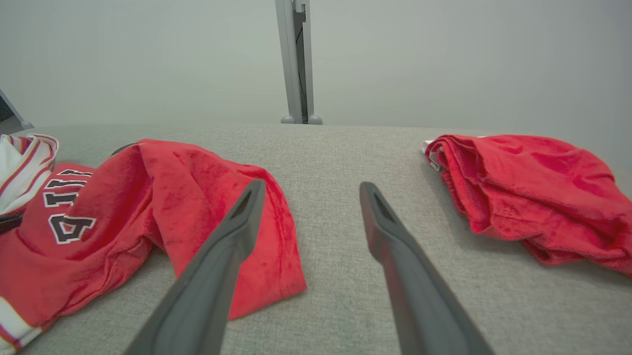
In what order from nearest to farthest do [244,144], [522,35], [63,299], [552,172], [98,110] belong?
[63,299]
[552,172]
[244,144]
[522,35]
[98,110]

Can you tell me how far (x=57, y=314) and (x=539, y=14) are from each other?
820mm

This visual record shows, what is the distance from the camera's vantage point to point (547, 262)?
0.161m

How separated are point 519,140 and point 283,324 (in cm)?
27.2

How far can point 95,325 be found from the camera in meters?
0.146

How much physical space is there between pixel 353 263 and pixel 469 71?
0.584 m

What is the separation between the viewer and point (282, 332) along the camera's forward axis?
14.1cm

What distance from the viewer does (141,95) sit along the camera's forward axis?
685 mm

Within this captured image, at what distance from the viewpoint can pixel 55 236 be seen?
0.168 metres

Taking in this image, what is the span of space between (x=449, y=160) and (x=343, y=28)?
0.459 meters

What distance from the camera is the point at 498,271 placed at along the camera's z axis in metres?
0.164

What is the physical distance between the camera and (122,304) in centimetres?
15.6

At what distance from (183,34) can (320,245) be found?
0.643 meters

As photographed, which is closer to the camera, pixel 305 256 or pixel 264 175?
pixel 305 256

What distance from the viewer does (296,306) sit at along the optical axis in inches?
5.97

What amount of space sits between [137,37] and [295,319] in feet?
2.489

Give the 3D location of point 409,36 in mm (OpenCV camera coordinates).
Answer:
(208, -302, 530)

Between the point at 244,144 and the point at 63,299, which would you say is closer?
the point at 63,299

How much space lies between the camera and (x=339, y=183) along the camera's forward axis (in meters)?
0.245

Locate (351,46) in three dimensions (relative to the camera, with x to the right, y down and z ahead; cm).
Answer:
(8.5, -29.4, 55.8)

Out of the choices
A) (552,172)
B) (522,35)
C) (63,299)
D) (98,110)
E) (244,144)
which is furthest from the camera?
(98,110)

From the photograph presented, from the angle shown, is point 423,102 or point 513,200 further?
point 423,102

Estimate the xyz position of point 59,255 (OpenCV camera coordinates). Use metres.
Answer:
(-0.181, 0.058, 0.162)
